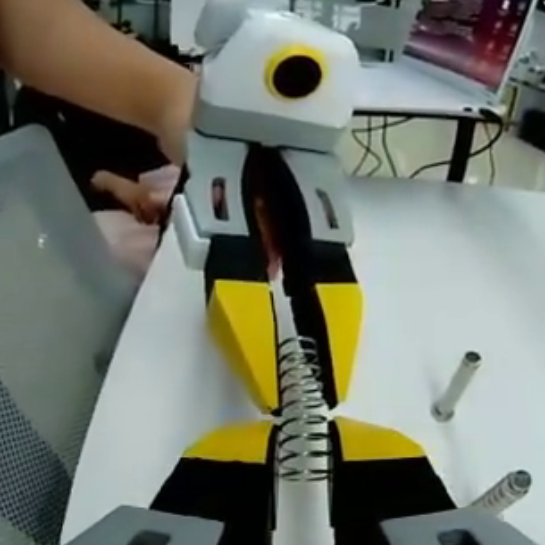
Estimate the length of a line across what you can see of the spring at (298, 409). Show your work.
Physical size ~ 1.6 cm
Edge pixels: (279, 409), (326, 409)
Size in pixels = 326 - 279 = 47 px
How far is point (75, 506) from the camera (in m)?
0.16
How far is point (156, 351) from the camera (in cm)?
26.7
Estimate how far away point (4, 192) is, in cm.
20.2
